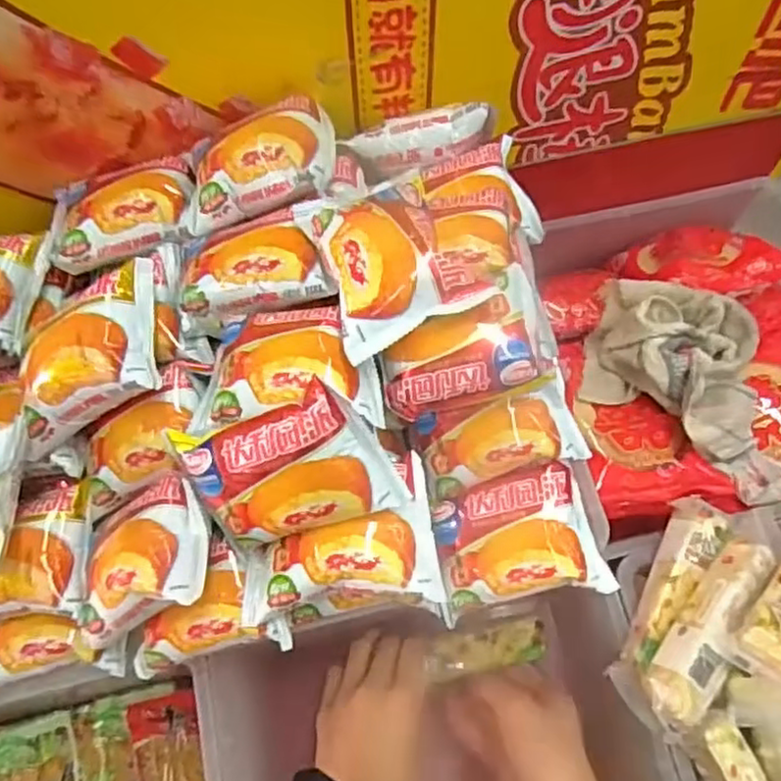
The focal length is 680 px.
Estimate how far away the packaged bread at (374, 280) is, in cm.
35.2
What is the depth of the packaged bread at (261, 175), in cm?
40.0
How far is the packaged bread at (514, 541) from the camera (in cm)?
39.1
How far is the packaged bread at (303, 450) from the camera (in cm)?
34.5
